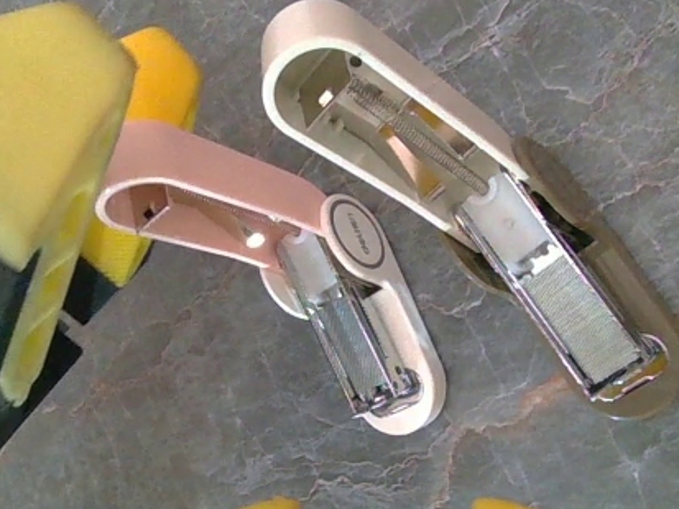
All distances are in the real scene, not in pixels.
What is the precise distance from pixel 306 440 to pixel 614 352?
108mm

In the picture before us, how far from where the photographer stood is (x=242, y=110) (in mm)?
219

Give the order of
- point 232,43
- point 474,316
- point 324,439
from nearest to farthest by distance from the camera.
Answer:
1. point 474,316
2. point 324,439
3. point 232,43

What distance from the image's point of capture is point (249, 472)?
0.221 metres

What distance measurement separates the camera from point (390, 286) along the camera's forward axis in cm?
17.5

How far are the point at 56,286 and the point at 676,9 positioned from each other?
0.449 feet

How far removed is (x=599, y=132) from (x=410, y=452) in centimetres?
10.0

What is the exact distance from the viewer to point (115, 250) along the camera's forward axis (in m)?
0.167

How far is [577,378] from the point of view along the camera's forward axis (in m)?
0.133

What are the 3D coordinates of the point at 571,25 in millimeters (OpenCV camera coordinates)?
(55, -54, 151)

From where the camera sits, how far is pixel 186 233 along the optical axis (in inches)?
6.50

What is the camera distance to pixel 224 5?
0.734ft

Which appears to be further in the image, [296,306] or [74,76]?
[296,306]

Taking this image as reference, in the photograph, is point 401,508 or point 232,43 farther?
point 232,43

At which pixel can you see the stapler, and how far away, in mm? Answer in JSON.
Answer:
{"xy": [382, 347], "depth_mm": 173}

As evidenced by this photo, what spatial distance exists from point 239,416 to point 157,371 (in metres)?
0.046

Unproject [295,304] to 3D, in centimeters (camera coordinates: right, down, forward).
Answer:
(-1.2, 1.5, 18.6)

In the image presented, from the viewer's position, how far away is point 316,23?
0.112 m
